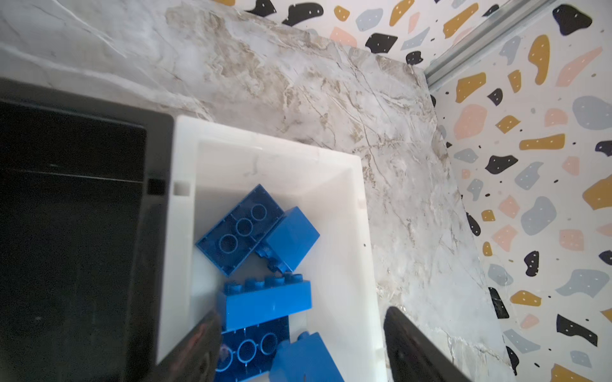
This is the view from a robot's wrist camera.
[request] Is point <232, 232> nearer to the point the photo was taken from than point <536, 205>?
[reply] yes
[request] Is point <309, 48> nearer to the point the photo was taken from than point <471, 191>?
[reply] yes
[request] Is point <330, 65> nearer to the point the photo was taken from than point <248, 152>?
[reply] no
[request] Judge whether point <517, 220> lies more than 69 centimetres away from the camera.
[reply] no
